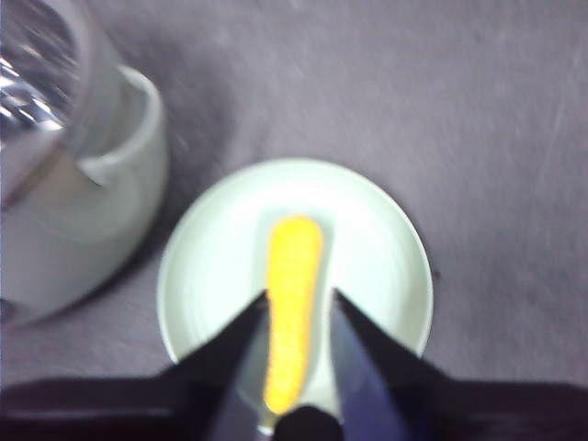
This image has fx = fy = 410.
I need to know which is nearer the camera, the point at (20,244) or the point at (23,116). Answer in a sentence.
Between the point at (20,244) and the point at (23,116), the one more in the foreground is the point at (20,244).
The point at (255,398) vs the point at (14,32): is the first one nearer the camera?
yes
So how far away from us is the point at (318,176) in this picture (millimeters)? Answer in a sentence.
Looking through the camera, the point at (318,176) is about 344 mm away.
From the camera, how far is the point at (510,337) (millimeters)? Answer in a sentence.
As far as I can tell, the point at (510,337) is 306 mm from the camera.
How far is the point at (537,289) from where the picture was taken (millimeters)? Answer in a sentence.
From the viewpoint of this photo, the point at (537,289) is 317 mm away.
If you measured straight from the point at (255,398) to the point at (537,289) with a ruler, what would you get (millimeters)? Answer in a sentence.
From the point at (255,398) to the point at (537,289) it is 286 mm.
